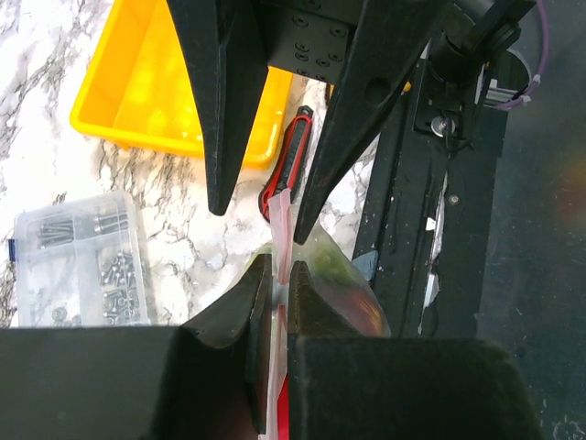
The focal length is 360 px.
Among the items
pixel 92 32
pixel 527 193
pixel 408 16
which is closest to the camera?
pixel 408 16

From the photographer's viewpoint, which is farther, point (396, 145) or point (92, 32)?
point (92, 32)

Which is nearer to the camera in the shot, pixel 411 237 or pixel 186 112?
pixel 411 237

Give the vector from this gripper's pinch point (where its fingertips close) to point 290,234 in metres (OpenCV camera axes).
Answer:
(0.004, -0.014, 0.010)

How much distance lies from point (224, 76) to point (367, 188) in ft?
1.131

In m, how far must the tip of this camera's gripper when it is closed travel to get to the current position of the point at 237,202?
0.311

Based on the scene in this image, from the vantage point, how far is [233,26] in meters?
0.118

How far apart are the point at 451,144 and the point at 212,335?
45.7 cm

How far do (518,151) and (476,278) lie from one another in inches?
6.87

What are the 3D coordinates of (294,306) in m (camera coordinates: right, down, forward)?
(0.000, 0.021, 0.094)

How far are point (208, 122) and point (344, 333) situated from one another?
0.098m

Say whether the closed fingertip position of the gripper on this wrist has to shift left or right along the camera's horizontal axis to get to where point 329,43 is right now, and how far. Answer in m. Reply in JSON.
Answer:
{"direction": "right", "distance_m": 0.020}

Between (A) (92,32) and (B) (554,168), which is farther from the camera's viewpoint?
(A) (92,32)

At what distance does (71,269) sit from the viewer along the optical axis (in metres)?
0.432

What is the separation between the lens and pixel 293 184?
441 mm

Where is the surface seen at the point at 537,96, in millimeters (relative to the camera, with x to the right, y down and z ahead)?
(321, -169, 469)

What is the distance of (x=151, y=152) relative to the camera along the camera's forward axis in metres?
0.469

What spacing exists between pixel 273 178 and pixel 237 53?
1.024ft

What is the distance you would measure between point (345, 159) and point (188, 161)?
14.58 inches

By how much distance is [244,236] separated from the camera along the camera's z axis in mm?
440

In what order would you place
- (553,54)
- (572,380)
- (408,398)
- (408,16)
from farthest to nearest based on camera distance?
(553,54)
(572,380)
(408,16)
(408,398)

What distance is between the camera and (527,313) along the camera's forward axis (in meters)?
0.407

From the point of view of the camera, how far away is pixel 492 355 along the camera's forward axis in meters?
0.034

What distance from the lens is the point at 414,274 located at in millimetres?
424

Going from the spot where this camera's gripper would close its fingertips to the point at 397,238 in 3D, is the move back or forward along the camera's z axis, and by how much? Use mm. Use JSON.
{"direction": "forward", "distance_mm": 287}

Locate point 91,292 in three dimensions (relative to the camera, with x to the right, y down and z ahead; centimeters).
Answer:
(-24.4, 8.2, 42.5)

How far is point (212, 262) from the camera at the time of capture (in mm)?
433
